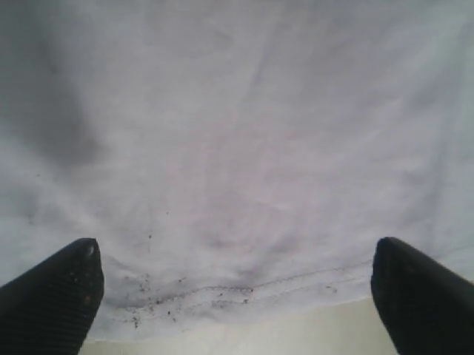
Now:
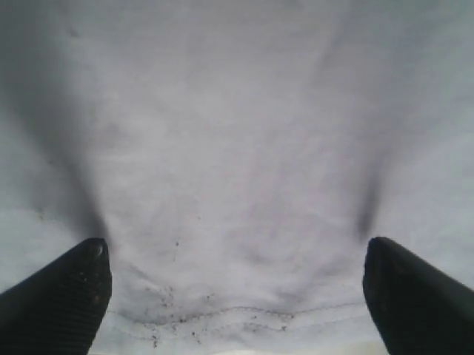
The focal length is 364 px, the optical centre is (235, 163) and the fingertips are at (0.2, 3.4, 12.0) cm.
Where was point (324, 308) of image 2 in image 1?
[278, 280]
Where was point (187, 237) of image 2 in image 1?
[158, 230]
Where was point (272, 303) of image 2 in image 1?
[234, 280]
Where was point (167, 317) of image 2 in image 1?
[145, 300]
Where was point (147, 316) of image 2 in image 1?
[128, 301]
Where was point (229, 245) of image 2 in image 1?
[194, 234]
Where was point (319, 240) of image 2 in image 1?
[268, 223]
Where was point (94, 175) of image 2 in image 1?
[76, 183]
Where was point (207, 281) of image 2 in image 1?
[178, 267]
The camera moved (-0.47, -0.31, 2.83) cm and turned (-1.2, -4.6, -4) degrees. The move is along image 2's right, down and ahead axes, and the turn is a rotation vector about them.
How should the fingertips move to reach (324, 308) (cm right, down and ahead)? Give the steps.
Match in image 1: (278, 280)
Lens distortion: small
Without the rotation = (278, 280) rotated by (1.2, 4.6, 4) degrees = (299, 277)
Parallax in y = 277 - 308 = -31 px
Pixels from centre = 277 - 163 = 114 px
Depth = (focal length * move down - pixels from centre * move ahead) / parallax = (364 * (-0.31) - 114 * 2.83) / (-31) = (-112.84 - 322.62) / (-31) = -435.46 / (-31) = 14.0 cm
Right of the camera = (x - centre x) * depth / focal length = (324 - 235) * 14.0 / 364 = 3.4 cm
Down from the camera = (y - centre y) * depth / focal length = (308 - 163) * 14.0 / 364 = 5.6 cm
Offset = (right, down, depth) - fingertips = (3.4, 5.6, 14.0) - (0.2, 3.4, 12.0) = (3.2, 2.2, 2.0) cm
Would the fingertips close on that exact spot? no
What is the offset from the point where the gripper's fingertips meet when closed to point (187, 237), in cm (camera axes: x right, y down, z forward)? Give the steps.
Match in image 1: (158, 230)
Lens distortion: small
Without the rotation = (158, 230) rotated by (1.2, 4.6, 4) degrees = (184, 217)
Parallax in y = 217 - 237 = -20 px
Pixels from centre = 217 - 163 = 54 px
Depth = (focal length * move down - pixels from centre * move ahead) / parallax = (364 * (-0.31) - 54 * 2.83) / (-20) = (-112.84 - 152.82) / (-20) = -265.66 / (-20) = 13.3 cm
Right of the camera = (x - centre x) * depth / focal length = (187 - 235) * 13.3 / 364 = -1.8 cm
Down from the camera = (y - centre y) * depth / focal length = (237 - 163) * 13.3 / 364 = 2.7 cm
Offset = (right, down, depth) - fingertips = (-1.8, 2.7, 13.3) - (0.2, 3.4, 12.0) = (-2.0, -0.7, 1.3) cm
Would the fingertips close on that exact spot? maybe
